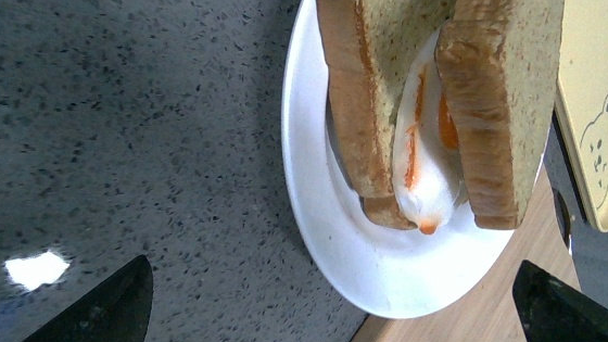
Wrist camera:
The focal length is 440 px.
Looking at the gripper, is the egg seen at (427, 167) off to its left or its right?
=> Right
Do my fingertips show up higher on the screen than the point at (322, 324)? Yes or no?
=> Yes
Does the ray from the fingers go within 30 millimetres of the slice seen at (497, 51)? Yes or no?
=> No
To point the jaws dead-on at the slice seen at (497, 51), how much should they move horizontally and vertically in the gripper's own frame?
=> 45 millimetres to the right, 43 millimetres up
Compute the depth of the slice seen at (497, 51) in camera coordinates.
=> 115 millimetres
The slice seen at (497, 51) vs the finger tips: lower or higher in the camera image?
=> Higher
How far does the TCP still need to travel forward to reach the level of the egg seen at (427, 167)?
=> 88 millimetres
